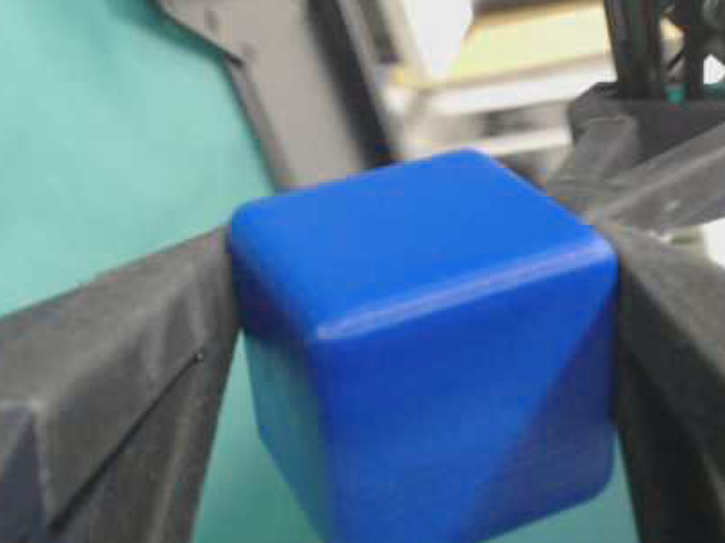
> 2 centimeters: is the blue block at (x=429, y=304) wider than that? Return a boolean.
True
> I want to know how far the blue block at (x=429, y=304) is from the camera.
5.1 inches, roughly.
